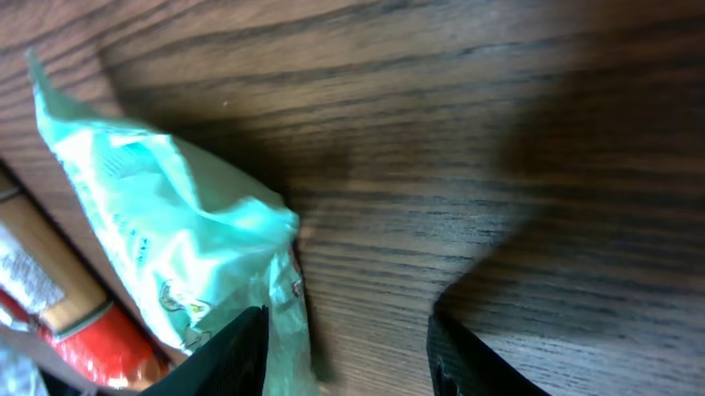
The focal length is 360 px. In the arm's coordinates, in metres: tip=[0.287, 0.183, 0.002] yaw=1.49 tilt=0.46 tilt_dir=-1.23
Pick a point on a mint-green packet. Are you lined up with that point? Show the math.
Mint-green packet: pixel (194, 227)
Where the gripper would land: (367, 292)
Gap right in the picture ≈ -0.031 m
Gap up in the picture ≈ 0.034 m
Picture right, in the arm's axes = (cos(yaw), sin(yaw)) = (cos(1.49), sin(1.49)) = (0.081, 0.997)
Picture up, in the arm's axes = (-sin(yaw), cos(yaw)) = (-0.997, 0.081)
Move = gap right × picture right + gap up × picture up = -0.031 × (0.081, 0.997) + 0.034 × (-0.997, 0.081) = (-0.036, -0.028) m
Target = tip + move = (0.287, 0.183) + (-0.036, -0.028) = (0.251, 0.155) m
Distance to move = √((-0.036)² + (-0.028)²) = 0.046 m
Lined up (within 0.02 m)? 0.046 ≥ 0.02, so no
